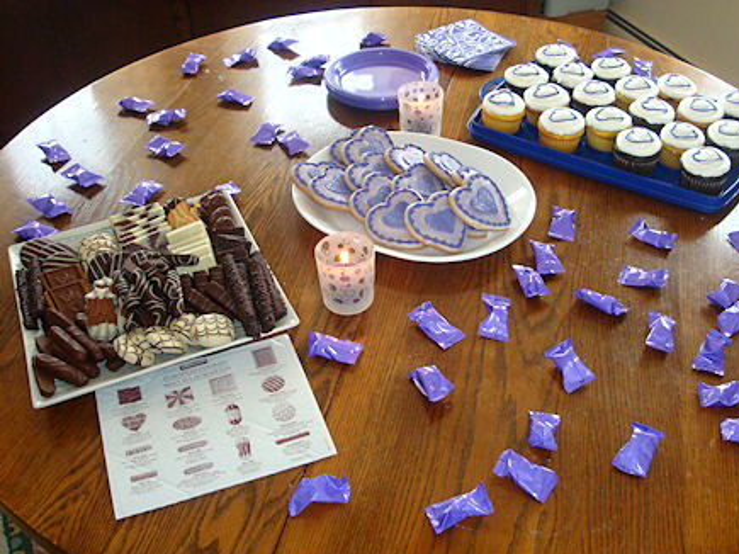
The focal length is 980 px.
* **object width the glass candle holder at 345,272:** 2.2 inches
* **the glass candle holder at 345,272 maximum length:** 3.4 inches
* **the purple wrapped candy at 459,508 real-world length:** 2.2 inches
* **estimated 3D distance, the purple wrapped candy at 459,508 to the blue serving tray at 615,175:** 20.4 inches
